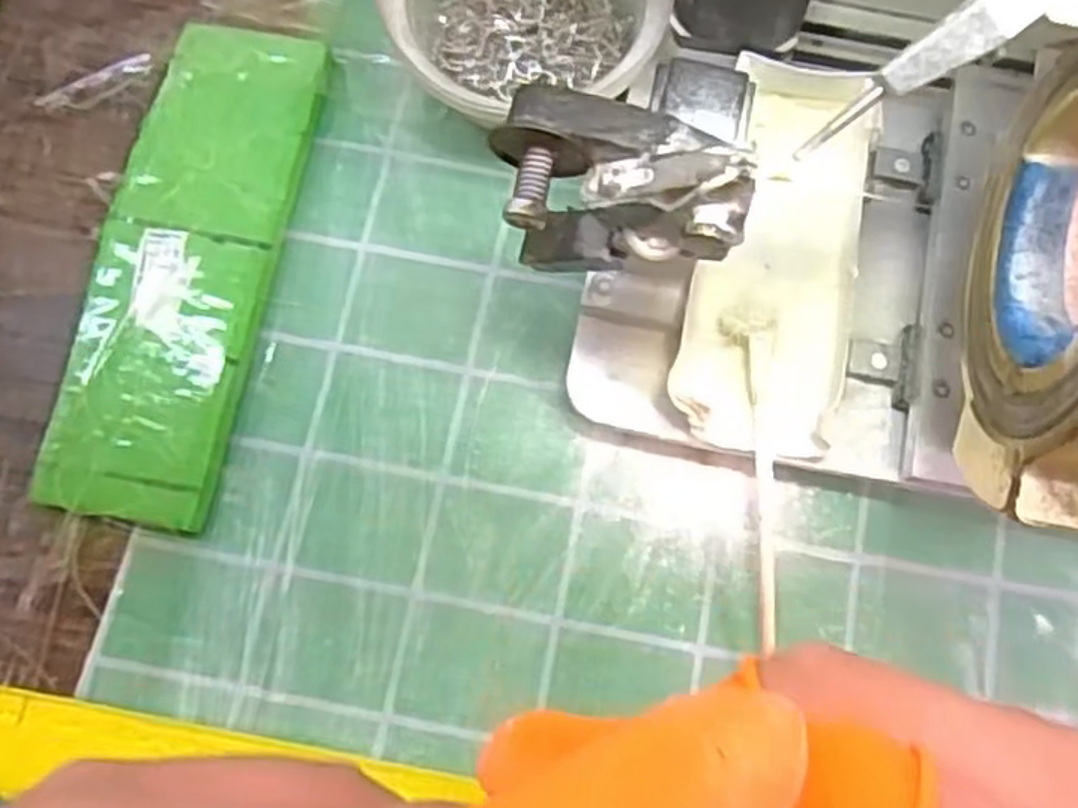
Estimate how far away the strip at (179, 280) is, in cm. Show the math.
Endpoints: (251, 31), (115, 519)
Physical size ≈ 17.9 cm
Size in the image = sqrt((251 - 115)^2 + (519 - 31)^2) = 507 px
Focal length ≈ 960 px
Depth = focal length * physical size / size in the image = 960 * 17.9 / 507 = 33.9 cm
